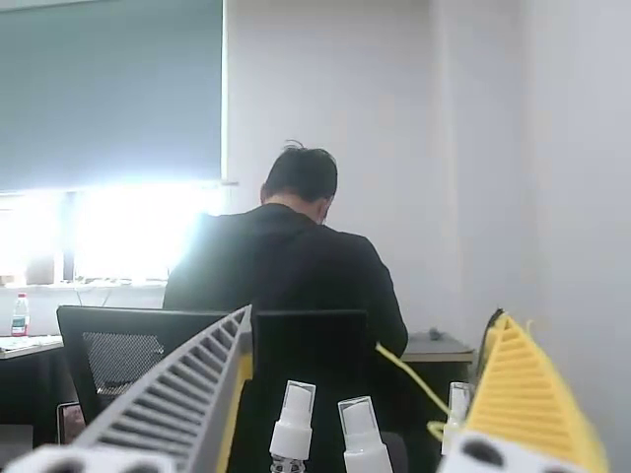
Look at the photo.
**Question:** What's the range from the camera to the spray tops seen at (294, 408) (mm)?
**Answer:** Around 275 mm.

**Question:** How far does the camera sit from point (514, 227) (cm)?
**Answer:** 165.2 cm, roughly.

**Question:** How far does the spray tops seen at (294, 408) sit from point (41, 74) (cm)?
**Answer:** Just about 305.3 cm.

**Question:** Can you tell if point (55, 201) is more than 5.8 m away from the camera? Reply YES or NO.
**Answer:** NO

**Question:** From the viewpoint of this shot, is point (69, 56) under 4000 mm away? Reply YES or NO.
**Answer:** YES

